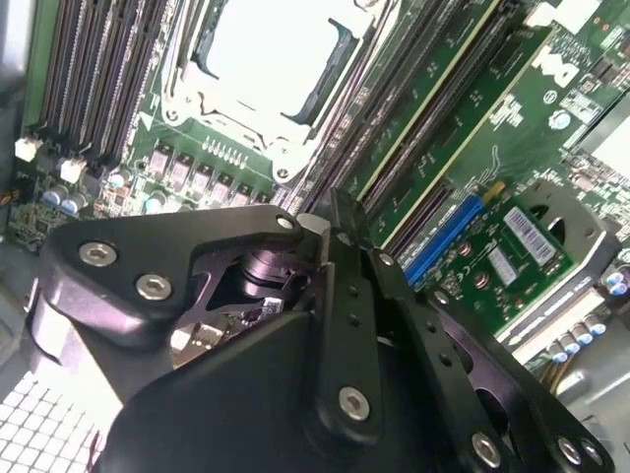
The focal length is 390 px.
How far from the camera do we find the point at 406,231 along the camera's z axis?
0.641 ft

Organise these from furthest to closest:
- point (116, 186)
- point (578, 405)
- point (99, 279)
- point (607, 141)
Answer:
point (578, 405), point (116, 186), point (607, 141), point (99, 279)

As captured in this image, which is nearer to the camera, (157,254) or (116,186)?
(157,254)

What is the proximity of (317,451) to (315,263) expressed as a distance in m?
0.061

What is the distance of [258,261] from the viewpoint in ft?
0.358

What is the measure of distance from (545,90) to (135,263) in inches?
6.73

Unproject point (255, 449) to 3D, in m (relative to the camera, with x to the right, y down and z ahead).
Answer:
(-0.008, 0.031, 0.056)

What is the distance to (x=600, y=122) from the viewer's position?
0.165 m

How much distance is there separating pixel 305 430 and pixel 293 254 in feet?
0.197

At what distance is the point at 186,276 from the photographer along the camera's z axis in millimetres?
77

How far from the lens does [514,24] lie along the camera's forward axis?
0.141 meters

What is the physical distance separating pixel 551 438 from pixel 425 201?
12.0 cm

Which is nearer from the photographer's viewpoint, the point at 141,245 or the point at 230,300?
the point at 141,245

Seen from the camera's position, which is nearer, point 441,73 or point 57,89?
point 441,73

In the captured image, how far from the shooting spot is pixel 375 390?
0.222 feet

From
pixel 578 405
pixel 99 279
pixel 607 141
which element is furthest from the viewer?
pixel 578 405

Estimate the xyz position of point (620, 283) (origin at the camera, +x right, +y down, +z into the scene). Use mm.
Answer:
(160, 25, 200)

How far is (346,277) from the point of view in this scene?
0.327 ft

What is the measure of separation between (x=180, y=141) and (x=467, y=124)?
0.125 m

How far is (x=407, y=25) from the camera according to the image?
5.93 inches

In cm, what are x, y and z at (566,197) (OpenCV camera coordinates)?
(9.2, -1.3, 14.1)

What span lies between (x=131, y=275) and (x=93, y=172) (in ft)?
0.435

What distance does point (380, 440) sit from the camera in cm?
6.5
